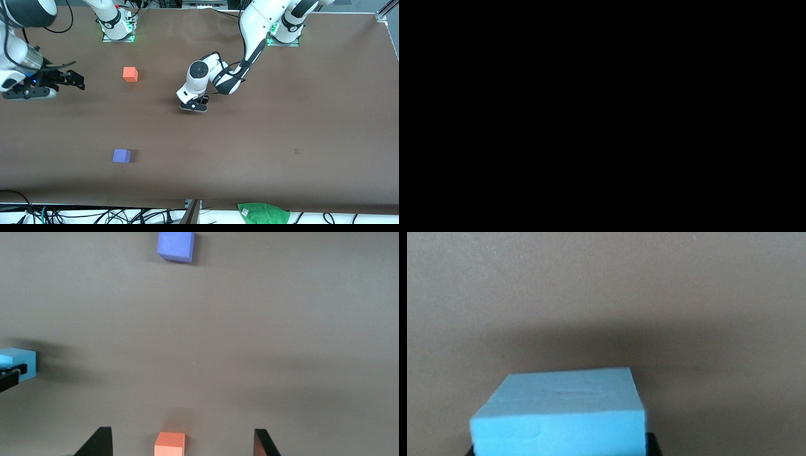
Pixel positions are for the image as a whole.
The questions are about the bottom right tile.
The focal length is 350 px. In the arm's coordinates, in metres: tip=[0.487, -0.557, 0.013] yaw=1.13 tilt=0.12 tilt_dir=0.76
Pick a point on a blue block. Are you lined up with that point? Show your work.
Blue block: at (559, 438)
Where the gripper would land: (568, 447)
Error right in the image ≈ -0.004 m
Error up in the image ≈ 0.026 m
Image right, in the arm's axes = (cos(yaw), sin(yaw)) = (cos(1.13), sin(1.13)) = (0.427, 0.904)
Image up, in the arm's axes = (-sin(yaw), cos(yaw)) = (-0.904, 0.427)
Move = error right × image right + error up × image up = -0.004 × (0.427, 0.904) + 0.026 × (-0.904, 0.427) = (-0.025, 0.007) m
New position = tip + move = (0.487, -0.557) + (-0.025, 0.007) = (0.462, -0.550) m
Distance to move = √((-0.025)² + 0.007²) = 0.026 m
Lined up (within 0.02 m)? 0.026 ≥ 0.02, so no
